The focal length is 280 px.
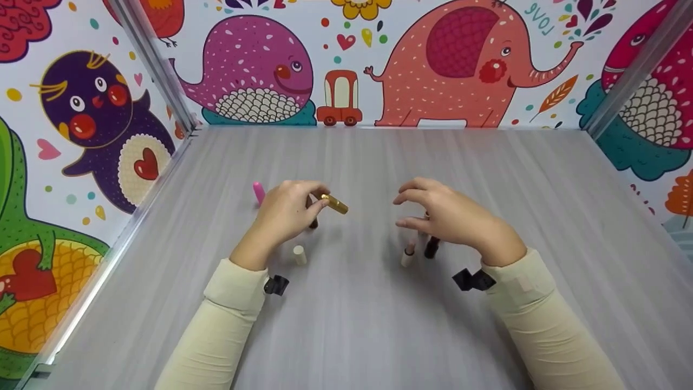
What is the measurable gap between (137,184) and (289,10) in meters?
0.56

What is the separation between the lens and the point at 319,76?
29.95 inches

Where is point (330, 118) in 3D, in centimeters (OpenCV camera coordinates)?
(-5.1, -21.6, 85.6)

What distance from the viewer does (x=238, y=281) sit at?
0.38 m

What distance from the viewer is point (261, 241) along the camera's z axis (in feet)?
1.32

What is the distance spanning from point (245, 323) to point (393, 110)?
661mm

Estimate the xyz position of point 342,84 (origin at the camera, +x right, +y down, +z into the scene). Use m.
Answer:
(-0.012, -0.289, 0.773)

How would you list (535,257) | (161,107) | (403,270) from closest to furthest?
(535,257), (403,270), (161,107)

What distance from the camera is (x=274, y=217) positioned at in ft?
1.37

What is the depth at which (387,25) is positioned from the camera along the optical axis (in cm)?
65.8

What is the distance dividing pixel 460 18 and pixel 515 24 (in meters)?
0.13

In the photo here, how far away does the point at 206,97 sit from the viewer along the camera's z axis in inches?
32.34

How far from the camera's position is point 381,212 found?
627 millimetres

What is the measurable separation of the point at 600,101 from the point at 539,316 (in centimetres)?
73.1

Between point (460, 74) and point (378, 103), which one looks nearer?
point (460, 74)

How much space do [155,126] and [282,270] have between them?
1.855 ft

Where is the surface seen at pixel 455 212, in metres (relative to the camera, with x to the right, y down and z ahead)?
(0.150, 0.031, 0.390)

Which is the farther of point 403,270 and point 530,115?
point 530,115

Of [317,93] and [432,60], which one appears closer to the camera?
[432,60]

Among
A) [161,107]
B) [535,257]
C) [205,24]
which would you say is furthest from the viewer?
[161,107]

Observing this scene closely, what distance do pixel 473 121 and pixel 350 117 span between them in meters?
0.37

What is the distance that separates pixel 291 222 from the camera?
0.42 m

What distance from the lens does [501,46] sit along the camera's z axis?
0.68 meters
